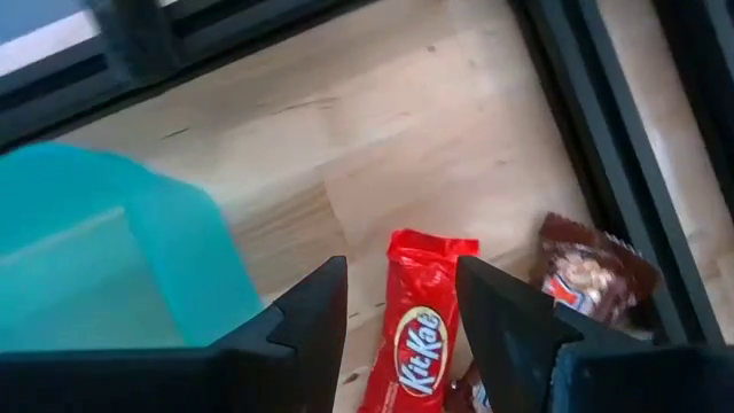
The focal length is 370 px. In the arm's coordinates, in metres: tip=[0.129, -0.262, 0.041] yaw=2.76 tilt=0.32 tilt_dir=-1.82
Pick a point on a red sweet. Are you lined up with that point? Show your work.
Red sweet: pixel (406, 384)
Where the gripper would land: (404, 248)
Gap right in the image ≈ 0.001 m
Gap up in the image ≈ -0.056 m
Image right, in the arm's axes = (cos(yaw), sin(yaw)) = (cos(2.76), sin(2.76)) = (-0.928, 0.372)
Image up, in the arm's axes = (-sin(yaw), cos(yaw)) = (-0.372, -0.928)
Move = gap right × image right + gap up × image up = 0.001 × (-0.928, 0.372) + (-0.056) × (-0.372, -0.928) = (0.020, 0.052) m
Goal = tip + move = (0.129, -0.262) + (0.020, 0.052) = (0.149, -0.210) m
Distance to move = √(0.020² + 0.052²) = 0.056 m
Lined up (within 0.02 m)? 0.056 ≥ 0.02, so no
